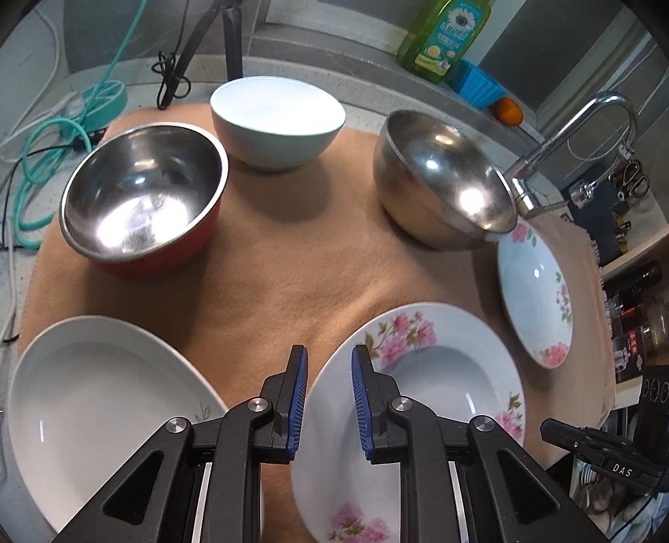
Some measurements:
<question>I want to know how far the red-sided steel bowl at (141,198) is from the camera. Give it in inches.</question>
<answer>around 5.9 inches</answer>
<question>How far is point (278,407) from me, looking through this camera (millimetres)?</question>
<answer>around 79 millimetres</answer>
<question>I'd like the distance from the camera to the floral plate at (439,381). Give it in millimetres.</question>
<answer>around 175 millimetres</answer>
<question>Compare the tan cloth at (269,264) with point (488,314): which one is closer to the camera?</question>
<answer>the tan cloth at (269,264)</answer>
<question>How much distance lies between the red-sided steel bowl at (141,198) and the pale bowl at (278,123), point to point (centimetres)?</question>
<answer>around 10.9 centimetres</answer>
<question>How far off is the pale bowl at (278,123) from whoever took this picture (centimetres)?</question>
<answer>around 16.2 centimetres</answer>
